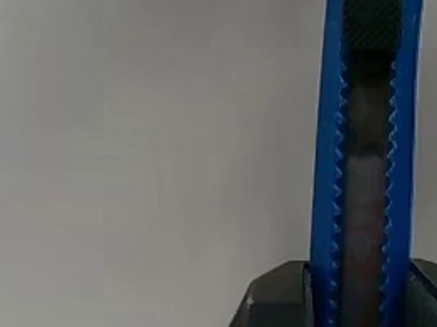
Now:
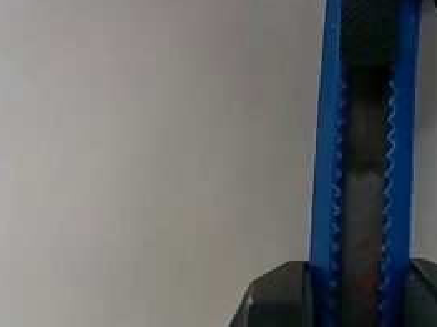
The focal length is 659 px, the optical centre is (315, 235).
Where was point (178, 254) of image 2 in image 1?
[258, 238]
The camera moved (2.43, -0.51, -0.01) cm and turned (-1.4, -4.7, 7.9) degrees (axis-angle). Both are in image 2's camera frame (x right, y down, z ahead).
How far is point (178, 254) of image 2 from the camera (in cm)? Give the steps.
Same point in image 1: (258, 238)
Lens distortion: small
With the camera's turn undone = (258, 238) rotated by (1.4, 4.7, -7.9) degrees = (312, 226)
Disparity in x = 312 - 178 = 134 px
Pixels from centre = 312 - 315 = -3 px
Depth = (focal length * move right - pixels from centre * move ahead) / disparity = (659 * 2.43 - (-3) * (-0.01)) / 134 = (1601.37 - 0.03) / 134 = 1601.34 / 134 = 12.0 cm
